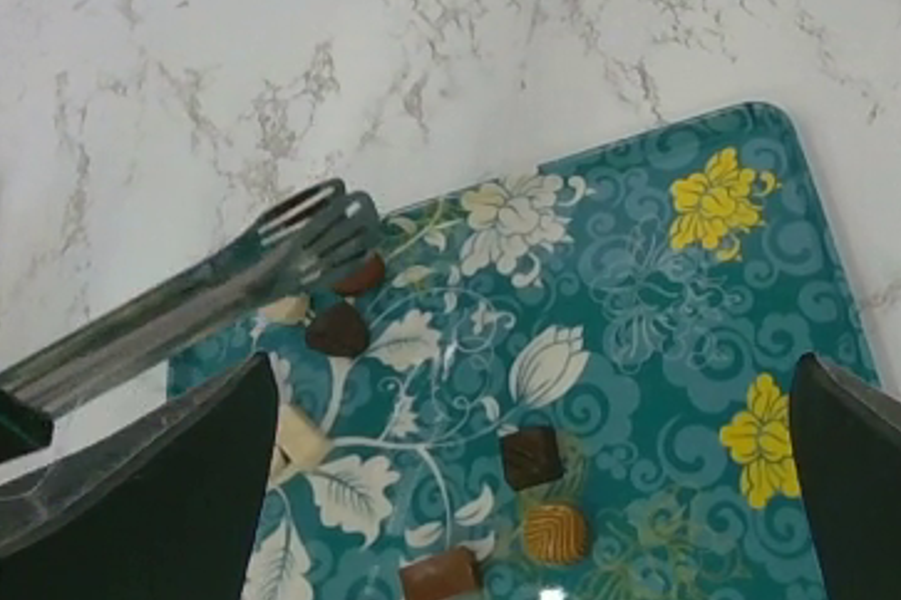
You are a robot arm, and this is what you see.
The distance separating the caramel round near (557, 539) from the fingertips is 310mm.
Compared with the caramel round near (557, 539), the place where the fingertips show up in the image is higher.
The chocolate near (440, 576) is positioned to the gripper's left.
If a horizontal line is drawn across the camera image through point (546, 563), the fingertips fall above it.
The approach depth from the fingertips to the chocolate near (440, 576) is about 96mm.
